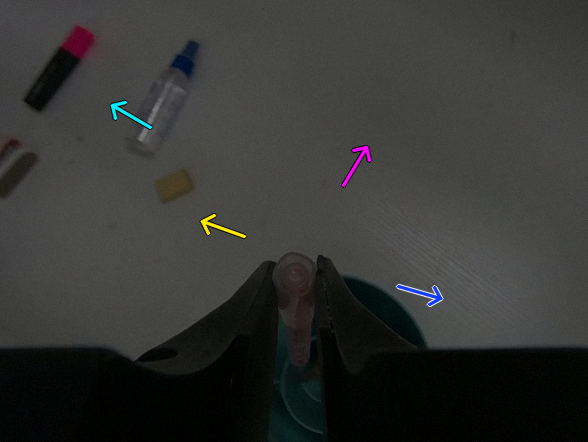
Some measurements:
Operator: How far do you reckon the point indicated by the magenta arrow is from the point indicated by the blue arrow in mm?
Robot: 164 mm.
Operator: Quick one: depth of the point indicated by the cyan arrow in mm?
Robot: 487 mm.
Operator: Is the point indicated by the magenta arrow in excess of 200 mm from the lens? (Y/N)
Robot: Y.
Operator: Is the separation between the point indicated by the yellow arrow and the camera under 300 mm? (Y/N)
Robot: N.
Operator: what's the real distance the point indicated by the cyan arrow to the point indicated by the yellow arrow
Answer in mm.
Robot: 172 mm.
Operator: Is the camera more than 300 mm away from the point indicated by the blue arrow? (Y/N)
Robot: Y.
